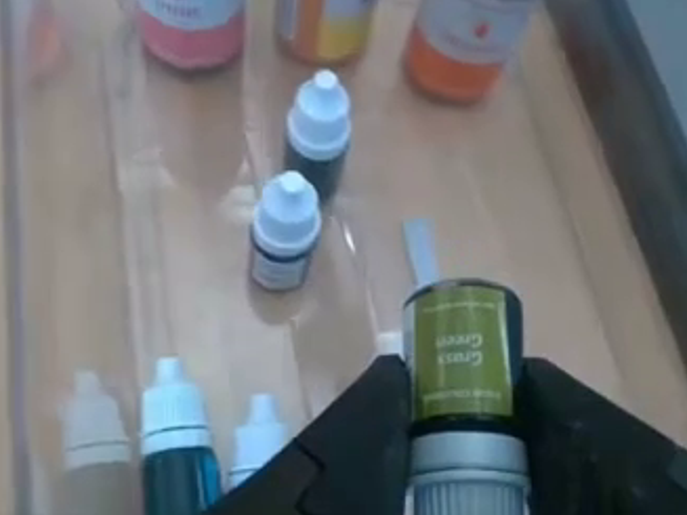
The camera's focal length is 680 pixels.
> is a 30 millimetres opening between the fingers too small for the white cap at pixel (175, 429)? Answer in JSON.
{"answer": false}
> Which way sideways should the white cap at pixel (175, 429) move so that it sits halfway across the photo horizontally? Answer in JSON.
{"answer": "right"}
